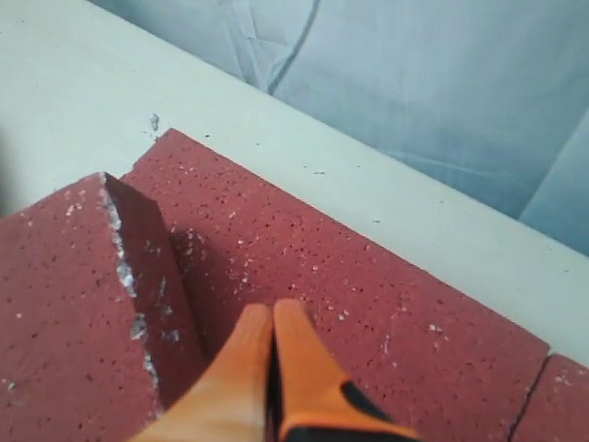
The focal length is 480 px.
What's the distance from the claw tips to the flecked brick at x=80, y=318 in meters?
0.094 metres
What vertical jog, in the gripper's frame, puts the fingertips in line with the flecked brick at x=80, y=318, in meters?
down 0.028 metres
